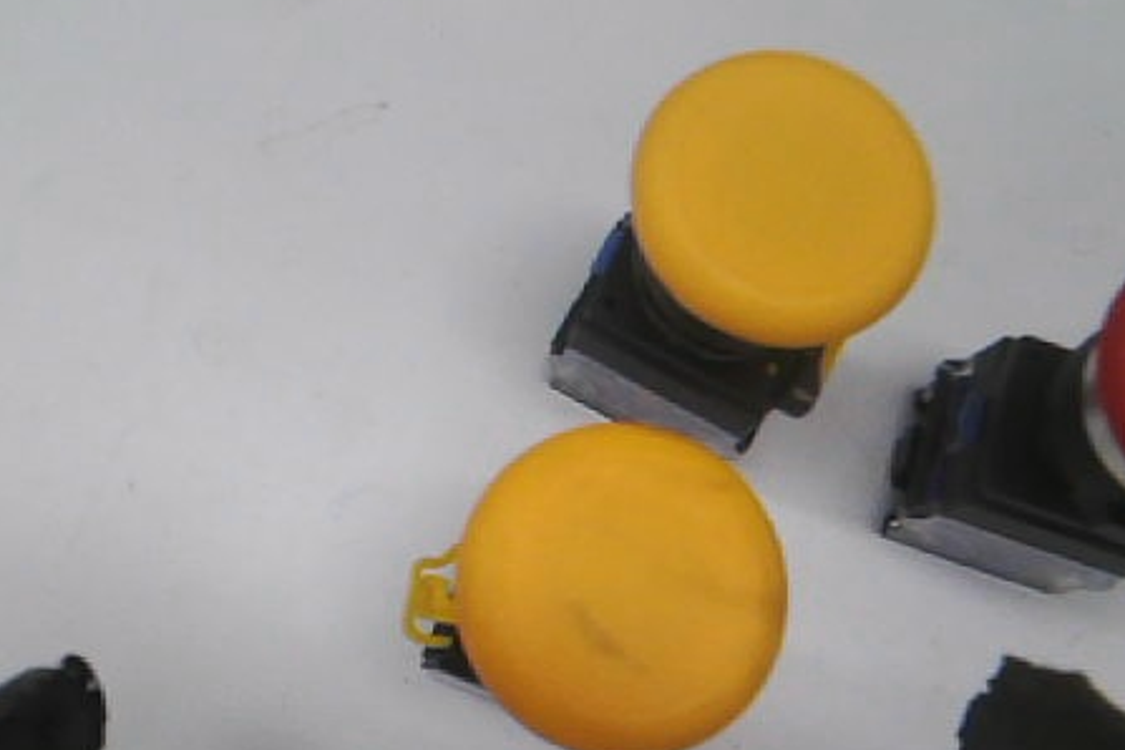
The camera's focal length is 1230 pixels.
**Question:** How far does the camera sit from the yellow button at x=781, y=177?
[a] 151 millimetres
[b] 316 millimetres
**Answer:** [a] 151 millimetres

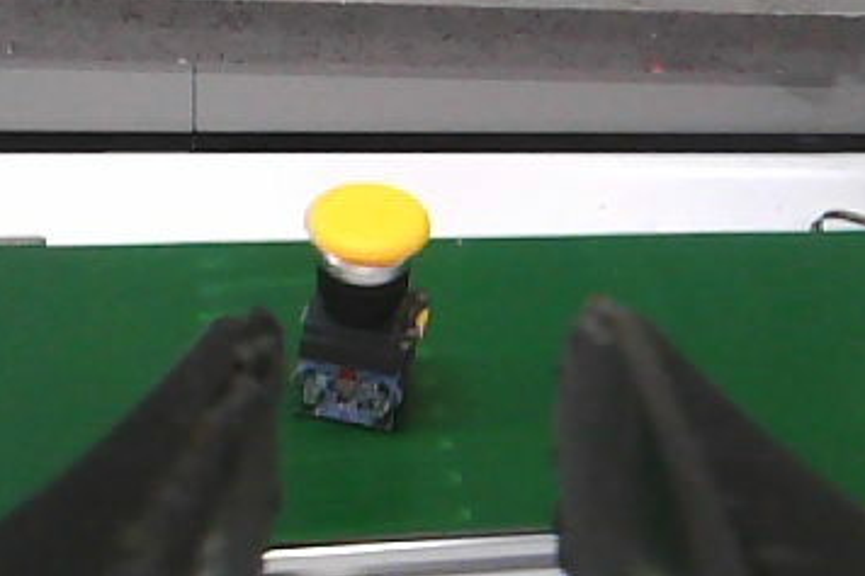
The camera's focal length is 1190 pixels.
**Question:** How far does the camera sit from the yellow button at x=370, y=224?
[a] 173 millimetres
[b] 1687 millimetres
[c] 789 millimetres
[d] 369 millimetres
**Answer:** [d] 369 millimetres

